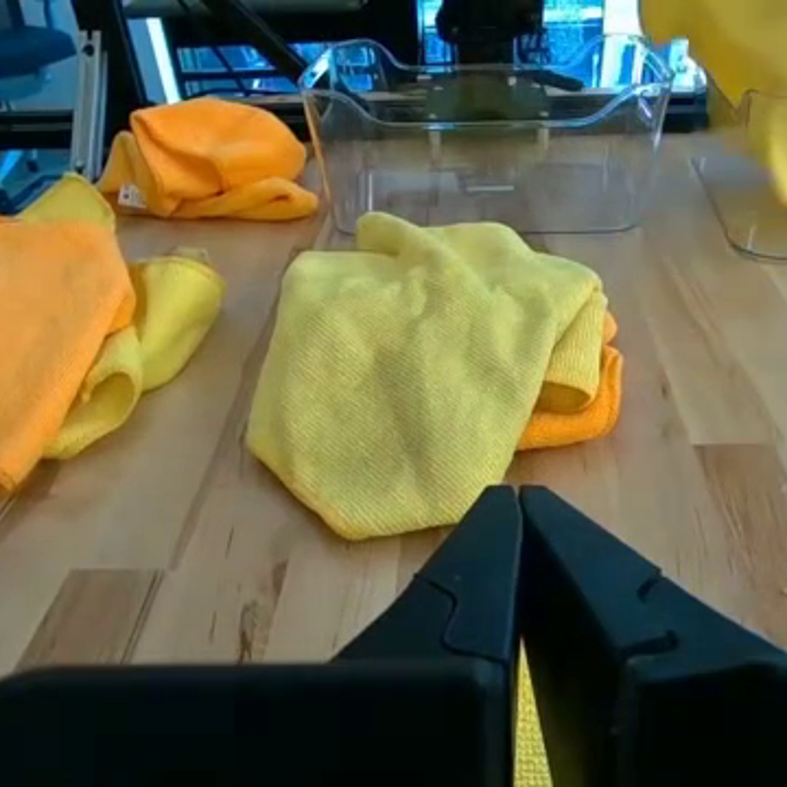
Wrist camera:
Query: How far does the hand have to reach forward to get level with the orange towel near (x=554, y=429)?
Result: 7.9 inches.
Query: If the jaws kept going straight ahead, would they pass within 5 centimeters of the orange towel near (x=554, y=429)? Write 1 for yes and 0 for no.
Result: 0
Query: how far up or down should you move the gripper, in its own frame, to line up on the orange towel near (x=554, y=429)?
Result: Down by 2.8 inches.
